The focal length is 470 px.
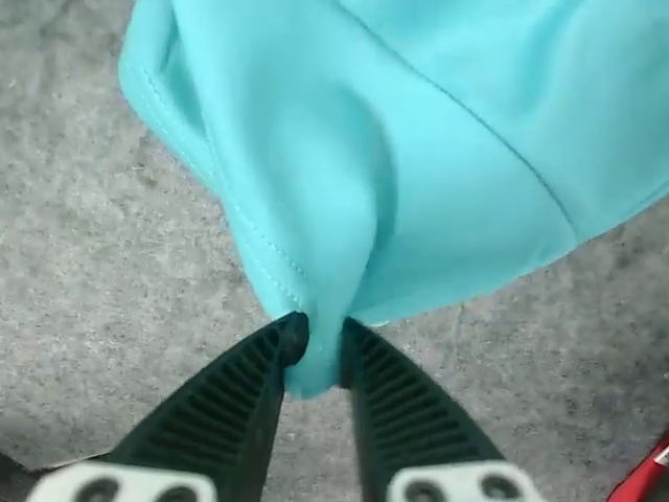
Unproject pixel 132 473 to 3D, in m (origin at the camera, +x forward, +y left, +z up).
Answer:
(0.072, 0.032, -0.034)

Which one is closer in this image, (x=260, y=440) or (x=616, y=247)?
(x=260, y=440)

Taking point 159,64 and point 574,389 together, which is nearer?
point 159,64

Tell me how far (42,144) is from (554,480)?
10.17 inches

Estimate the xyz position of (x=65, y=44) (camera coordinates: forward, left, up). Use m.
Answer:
(0.146, 0.087, 0.064)

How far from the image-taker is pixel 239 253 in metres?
0.172

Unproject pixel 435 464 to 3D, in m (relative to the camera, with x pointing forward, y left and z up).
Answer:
(0.081, -0.016, -0.037)

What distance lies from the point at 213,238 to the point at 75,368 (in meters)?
0.088

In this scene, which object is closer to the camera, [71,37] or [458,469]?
[458,469]

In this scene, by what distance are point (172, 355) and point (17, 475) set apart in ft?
0.355

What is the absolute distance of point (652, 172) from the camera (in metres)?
0.157

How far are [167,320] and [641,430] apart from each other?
212 millimetres

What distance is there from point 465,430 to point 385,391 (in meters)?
0.019

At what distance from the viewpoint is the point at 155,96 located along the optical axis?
0.151 m

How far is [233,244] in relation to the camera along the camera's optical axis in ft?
0.573

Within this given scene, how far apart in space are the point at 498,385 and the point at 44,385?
0.195 m

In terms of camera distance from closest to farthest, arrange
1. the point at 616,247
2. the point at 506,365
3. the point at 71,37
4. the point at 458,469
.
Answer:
the point at 458,469 < the point at 71,37 < the point at 616,247 < the point at 506,365

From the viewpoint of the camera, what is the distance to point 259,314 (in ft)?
0.615

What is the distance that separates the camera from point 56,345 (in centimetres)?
19.5

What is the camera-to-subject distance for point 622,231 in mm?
170

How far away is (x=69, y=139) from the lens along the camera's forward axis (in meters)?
0.158

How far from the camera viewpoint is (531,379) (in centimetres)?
20.0

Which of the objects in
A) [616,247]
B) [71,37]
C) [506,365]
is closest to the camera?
[71,37]
